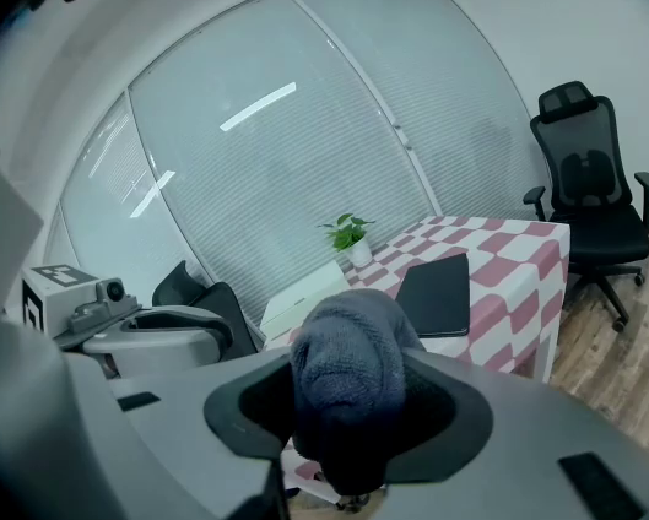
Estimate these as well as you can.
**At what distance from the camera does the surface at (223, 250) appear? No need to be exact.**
83 cm

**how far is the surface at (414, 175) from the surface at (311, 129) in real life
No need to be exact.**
51 cm

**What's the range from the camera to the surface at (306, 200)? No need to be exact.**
78 cm

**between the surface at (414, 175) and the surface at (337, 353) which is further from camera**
the surface at (414, 175)

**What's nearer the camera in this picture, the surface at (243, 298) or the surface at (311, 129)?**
the surface at (311, 129)

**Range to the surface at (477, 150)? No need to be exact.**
70 cm

